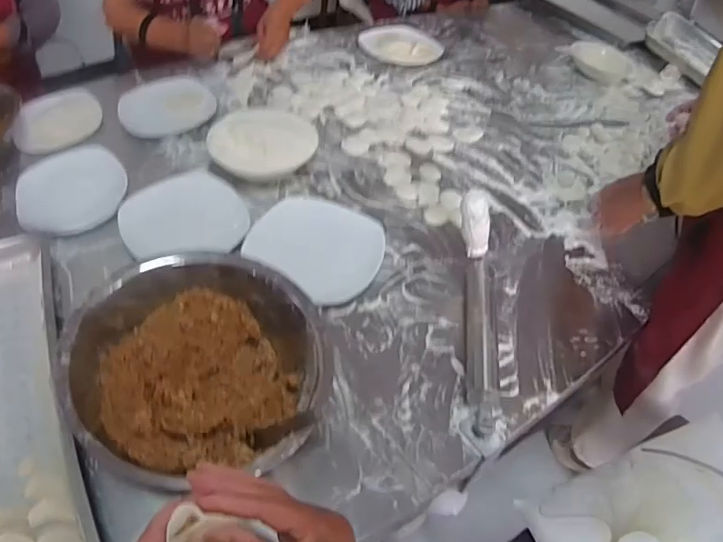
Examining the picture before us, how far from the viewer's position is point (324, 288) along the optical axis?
0.710 m

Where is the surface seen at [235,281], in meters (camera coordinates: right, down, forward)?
(-0.146, 0.015, 0.642)

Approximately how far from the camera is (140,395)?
494 mm

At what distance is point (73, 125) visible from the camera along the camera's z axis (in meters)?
0.864

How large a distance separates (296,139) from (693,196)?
56.6 cm

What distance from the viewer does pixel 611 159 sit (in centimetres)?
98.0

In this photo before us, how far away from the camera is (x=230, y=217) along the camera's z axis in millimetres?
770

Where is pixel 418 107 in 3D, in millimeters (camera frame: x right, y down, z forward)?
(108, -311, 1037)

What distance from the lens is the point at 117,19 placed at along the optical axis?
1.071 meters

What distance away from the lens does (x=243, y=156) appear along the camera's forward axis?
0.796m

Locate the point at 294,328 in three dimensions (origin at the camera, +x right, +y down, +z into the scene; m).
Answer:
(-0.076, 0.067, 0.634)

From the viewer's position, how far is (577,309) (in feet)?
2.427

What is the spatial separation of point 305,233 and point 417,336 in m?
0.211

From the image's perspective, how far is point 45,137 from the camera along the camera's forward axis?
84.0 cm

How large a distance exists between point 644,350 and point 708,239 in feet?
0.701
